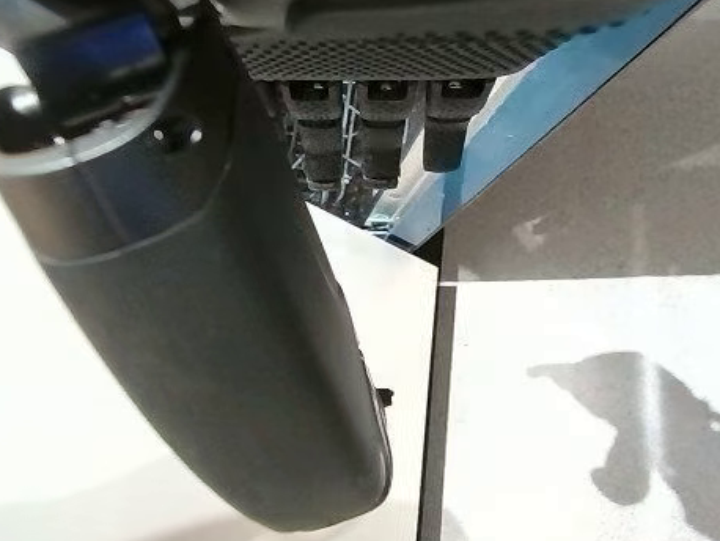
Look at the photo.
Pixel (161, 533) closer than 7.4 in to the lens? nope
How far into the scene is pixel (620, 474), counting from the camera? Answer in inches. Roughly 25 in from the viewpoint.
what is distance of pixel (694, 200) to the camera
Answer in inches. 26 in from the camera.
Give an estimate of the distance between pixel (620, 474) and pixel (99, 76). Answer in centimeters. 74 cm or so.
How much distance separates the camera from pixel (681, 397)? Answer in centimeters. Pixel (681, 397) sits about 61 cm away.
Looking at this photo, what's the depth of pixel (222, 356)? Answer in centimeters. Depth: 6 cm.
